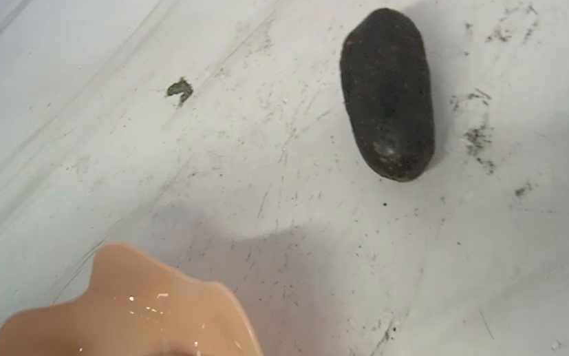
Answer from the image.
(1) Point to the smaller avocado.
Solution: <386, 91>
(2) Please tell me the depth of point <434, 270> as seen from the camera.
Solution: About 23.4 cm.
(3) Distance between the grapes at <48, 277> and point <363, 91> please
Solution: Not in frame.
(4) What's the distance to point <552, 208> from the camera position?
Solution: About 21.1 cm.
